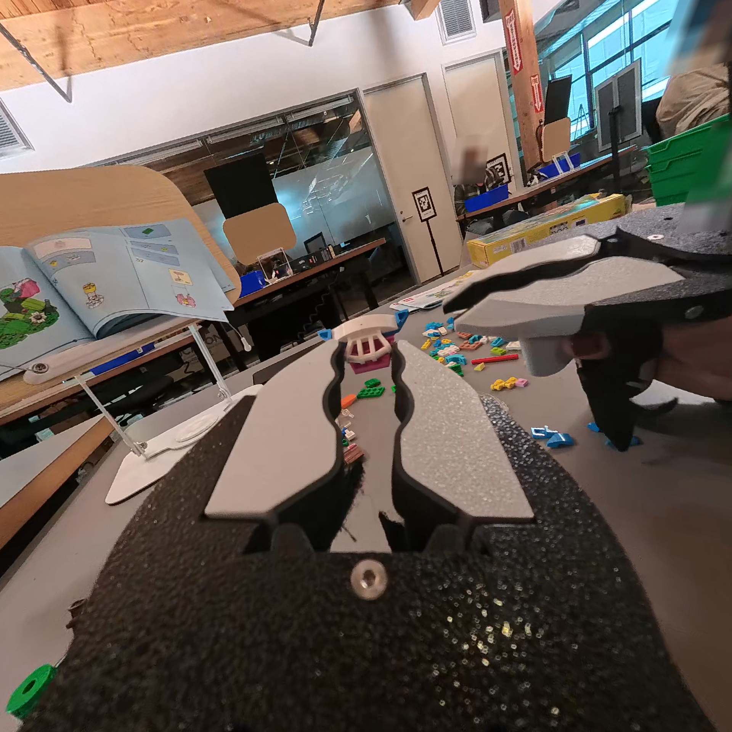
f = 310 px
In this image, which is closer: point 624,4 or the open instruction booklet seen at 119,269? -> The open instruction booklet seen at 119,269
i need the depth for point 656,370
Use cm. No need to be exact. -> 17 cm
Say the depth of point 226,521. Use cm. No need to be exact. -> 6 cm
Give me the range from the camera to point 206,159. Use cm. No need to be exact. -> 340 cm
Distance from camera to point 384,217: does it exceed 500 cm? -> No
